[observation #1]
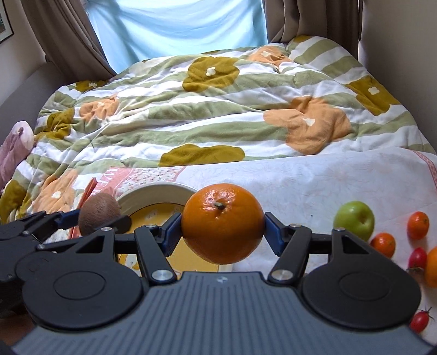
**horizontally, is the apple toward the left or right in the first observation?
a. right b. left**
a.

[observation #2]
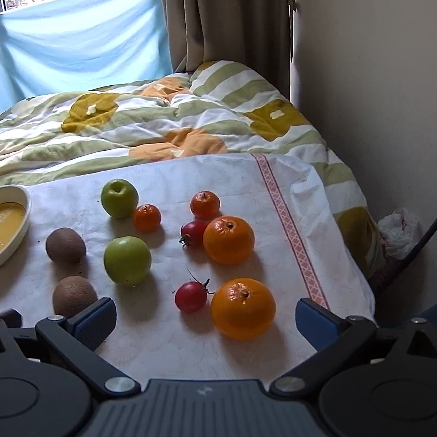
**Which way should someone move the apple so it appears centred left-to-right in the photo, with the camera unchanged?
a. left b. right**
b.

